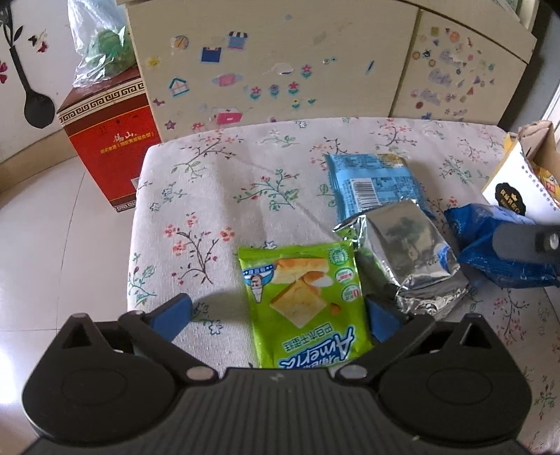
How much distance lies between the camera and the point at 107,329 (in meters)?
0.077

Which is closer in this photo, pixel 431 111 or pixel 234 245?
pixel 234 245

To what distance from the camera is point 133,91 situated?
0.330 metres

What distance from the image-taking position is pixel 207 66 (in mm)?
189

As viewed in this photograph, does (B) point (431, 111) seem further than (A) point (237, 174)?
Yes

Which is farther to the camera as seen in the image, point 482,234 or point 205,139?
point 205,139

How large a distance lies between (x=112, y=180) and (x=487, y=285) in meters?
0.613

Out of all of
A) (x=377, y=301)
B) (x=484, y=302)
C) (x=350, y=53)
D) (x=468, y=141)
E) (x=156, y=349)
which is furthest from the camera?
(x=468, y=141)

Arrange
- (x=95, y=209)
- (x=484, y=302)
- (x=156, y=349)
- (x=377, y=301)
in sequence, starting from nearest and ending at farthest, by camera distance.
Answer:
1. (x=156, y=349)
2. (x=377, y=301)
3. (x=484, y=302)
4. (x=95, y=209)

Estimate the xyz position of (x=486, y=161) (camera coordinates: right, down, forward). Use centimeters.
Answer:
(26.9, -9.4, 24.3)

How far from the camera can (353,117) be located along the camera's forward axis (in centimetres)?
26.8

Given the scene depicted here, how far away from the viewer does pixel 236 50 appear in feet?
0.597

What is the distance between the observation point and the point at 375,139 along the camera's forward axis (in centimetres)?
25.1

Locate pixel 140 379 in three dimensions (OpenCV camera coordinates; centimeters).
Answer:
(-3.4, 3.7, 5.1)

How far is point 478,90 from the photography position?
0.243m

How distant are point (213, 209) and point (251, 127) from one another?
0.113 meters

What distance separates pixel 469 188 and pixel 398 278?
0.170 m

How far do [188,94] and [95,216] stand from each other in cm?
50.4

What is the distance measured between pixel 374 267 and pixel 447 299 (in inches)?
1.94

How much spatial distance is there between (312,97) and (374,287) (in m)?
0.197

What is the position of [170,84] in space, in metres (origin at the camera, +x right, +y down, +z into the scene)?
(-0.096, -0.135, 0.194)

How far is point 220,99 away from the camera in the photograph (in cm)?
22.1

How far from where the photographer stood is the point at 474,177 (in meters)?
0.221
